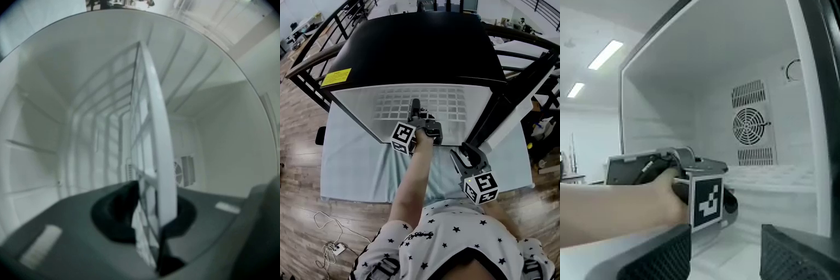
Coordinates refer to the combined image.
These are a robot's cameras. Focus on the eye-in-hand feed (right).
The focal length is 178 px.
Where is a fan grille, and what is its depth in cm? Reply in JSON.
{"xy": [750, 125], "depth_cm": 37.7}
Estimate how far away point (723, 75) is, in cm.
39.4
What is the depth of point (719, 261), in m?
0.282
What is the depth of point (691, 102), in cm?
47.0
